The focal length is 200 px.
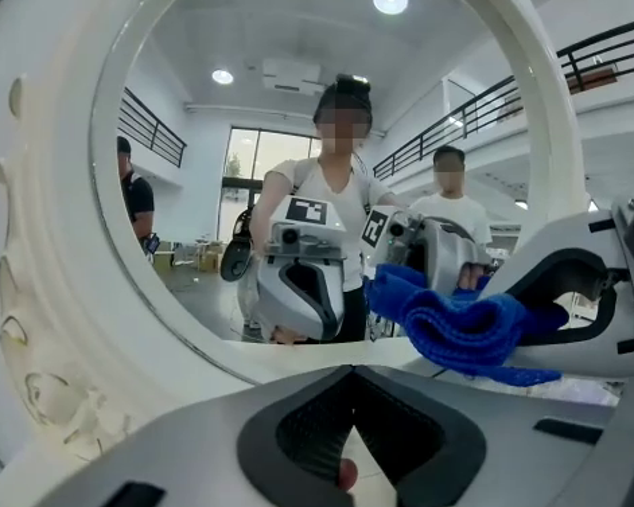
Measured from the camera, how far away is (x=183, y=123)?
510.9 cm

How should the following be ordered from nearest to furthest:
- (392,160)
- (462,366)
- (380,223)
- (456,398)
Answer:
(456,398)
(462,366)
(380,223)
(392,160)

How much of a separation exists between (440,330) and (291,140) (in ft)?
24.214

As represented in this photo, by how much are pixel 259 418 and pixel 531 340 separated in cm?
13.8

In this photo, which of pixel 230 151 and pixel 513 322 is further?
pixel 230 151

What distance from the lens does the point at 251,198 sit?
625.6 centimetres

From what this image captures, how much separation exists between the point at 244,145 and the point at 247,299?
578.5 centimetres

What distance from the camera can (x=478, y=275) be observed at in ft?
0.534

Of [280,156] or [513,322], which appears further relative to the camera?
[280,156]

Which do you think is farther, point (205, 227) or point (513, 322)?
point (205, 227)

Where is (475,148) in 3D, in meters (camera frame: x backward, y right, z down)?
(-2.251, 2.244, -1.602)

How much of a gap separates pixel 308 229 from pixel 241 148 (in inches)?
278.21

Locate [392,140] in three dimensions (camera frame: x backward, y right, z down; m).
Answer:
(-5.150, 2.046, -3.276)

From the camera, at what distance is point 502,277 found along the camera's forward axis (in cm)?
9.4

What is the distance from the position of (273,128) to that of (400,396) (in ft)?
24.006

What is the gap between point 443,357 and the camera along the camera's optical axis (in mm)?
78

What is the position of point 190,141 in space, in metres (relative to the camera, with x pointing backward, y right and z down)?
(-5.314, -3.807, -3.299)

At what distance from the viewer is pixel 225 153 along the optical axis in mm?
5807

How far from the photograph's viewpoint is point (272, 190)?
1.900ft

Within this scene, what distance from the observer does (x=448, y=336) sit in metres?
0.077

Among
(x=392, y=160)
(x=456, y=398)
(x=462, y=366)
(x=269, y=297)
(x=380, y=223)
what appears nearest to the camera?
(x=456, y=398)

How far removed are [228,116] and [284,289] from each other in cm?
757.8

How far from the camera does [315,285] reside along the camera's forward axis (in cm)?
19.4
